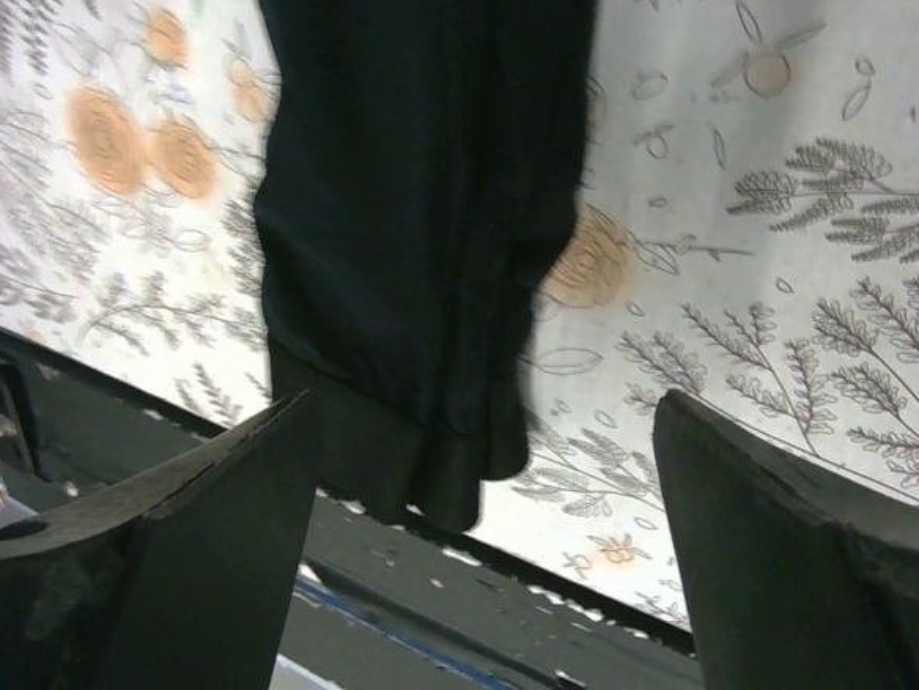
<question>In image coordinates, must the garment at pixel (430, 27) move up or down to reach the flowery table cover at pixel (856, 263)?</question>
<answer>down</answer>
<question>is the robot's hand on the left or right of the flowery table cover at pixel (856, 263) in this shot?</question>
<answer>left</answer>
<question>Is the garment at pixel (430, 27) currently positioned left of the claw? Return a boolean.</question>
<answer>true</answer>
